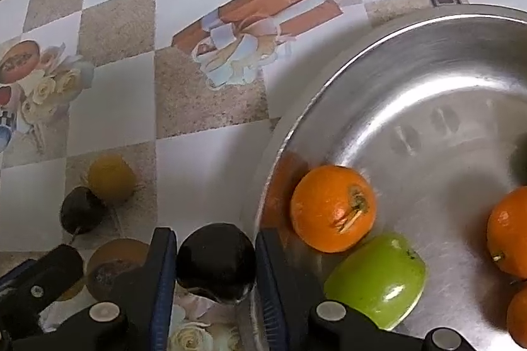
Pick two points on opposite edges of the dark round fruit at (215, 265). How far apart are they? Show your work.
Physical span ≈ 2.5 cm
Opposite edges: (204, 294), (232, 224)
Apparent span = √((232 − 204)² + (294 − 224)²) = 75 px
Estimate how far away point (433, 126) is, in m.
0.17
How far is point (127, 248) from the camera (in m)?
0.20
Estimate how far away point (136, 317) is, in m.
0.08
